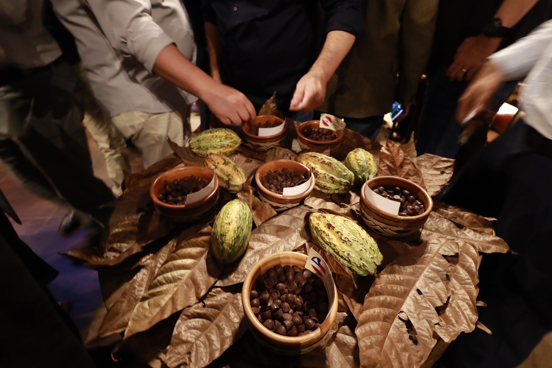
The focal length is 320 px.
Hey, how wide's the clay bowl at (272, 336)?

151 millimeters

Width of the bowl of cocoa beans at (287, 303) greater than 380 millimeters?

no

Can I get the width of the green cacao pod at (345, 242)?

72 millimeters

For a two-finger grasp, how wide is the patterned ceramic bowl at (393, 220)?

137 millimeters

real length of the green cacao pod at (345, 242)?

155 millimeters

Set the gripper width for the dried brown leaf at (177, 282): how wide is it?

89 millimeters

